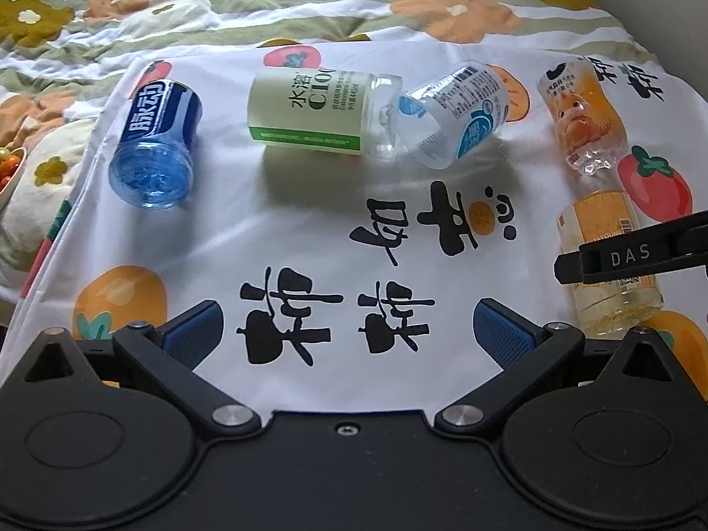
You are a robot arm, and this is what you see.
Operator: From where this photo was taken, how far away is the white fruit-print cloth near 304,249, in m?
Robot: 0.258
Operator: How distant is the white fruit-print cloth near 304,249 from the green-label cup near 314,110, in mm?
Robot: 93
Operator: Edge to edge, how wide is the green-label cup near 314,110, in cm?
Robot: 5.9
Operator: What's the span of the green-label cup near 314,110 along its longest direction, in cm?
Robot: 10.3
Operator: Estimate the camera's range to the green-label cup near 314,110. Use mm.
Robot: 256
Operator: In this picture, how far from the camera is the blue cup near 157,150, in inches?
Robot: 9.6
